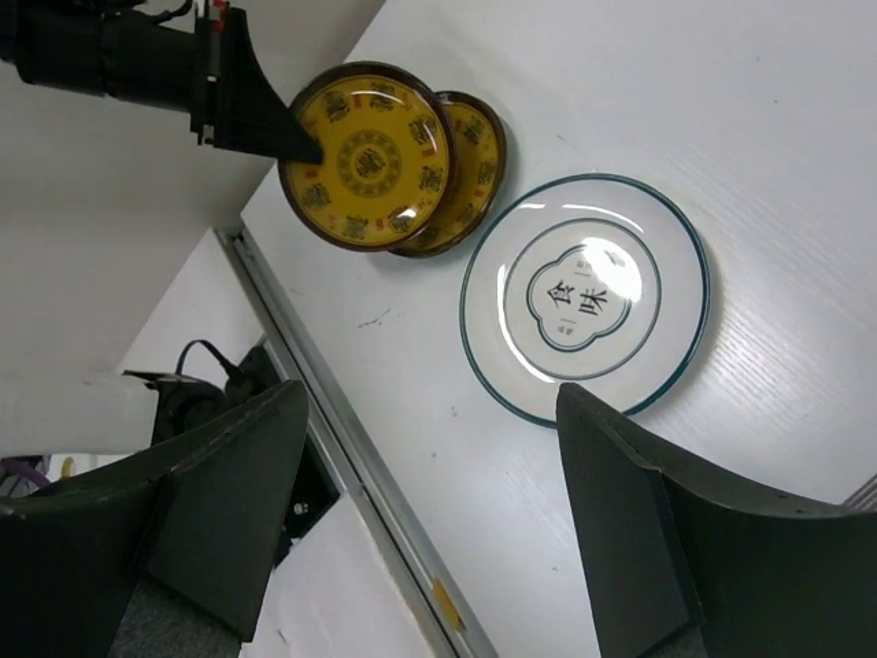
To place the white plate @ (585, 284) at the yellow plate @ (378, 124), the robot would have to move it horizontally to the left in the image.
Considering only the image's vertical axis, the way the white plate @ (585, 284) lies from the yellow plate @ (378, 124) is down.
